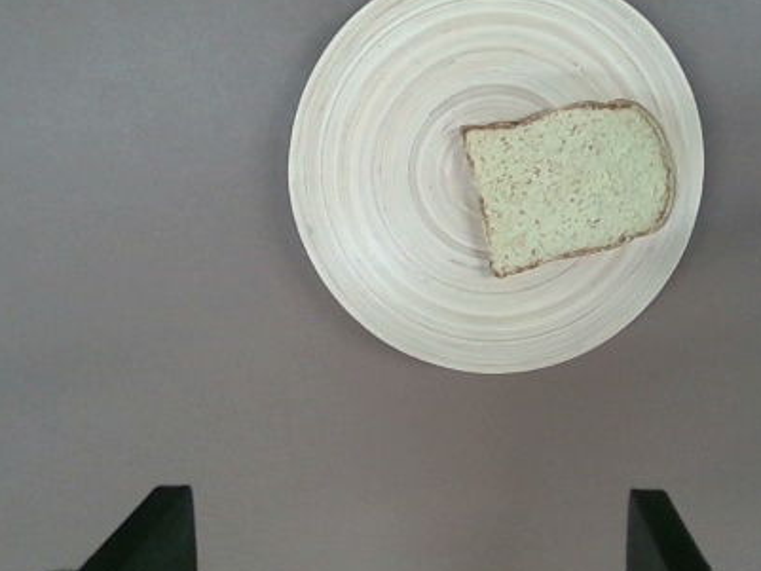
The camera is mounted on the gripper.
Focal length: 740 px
<question>Work out where to send the fingers, relative to themselves, to reach the plate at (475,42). Report lengths in metres. Use a full sentence.</question>
<answer>To bring the fingertips to the plate, the gripper must move 0.022 m to the right, 0.183 m up and 0.387 m forward.</answer>
